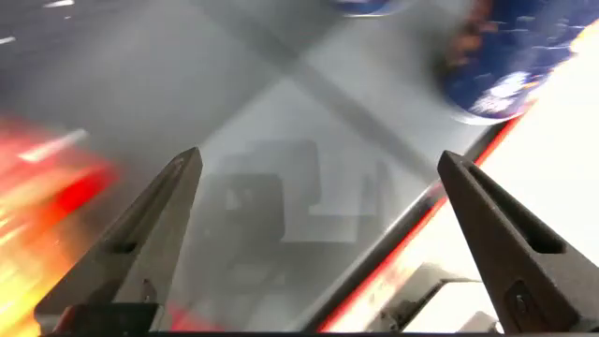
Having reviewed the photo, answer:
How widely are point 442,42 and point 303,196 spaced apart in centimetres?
16.3

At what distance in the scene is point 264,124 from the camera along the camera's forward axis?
0.755 ft

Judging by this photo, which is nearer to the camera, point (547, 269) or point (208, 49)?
point (547, 269)

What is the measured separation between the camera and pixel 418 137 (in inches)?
8.43

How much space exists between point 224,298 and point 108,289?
0.435ft

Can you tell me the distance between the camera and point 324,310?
0.184 m

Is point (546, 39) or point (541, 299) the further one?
point (546, 39)

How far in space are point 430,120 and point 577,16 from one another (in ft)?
0.307

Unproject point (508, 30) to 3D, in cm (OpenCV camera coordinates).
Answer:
(10.5, -7.2, 15.3)

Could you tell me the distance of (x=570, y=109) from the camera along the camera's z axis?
0.235m

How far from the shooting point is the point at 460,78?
0.648 feet

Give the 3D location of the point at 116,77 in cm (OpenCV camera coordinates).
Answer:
(-15.5, -8.2, 25.9)

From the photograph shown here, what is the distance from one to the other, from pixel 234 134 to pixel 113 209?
3.93 inches

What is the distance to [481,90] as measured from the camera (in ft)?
0.624

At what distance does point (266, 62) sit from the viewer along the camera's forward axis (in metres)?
0.250

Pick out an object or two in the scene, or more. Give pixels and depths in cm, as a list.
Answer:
- blue can (505, 65): 16.8 cm

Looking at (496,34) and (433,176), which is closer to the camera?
(496,34)

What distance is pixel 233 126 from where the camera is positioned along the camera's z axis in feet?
0.761
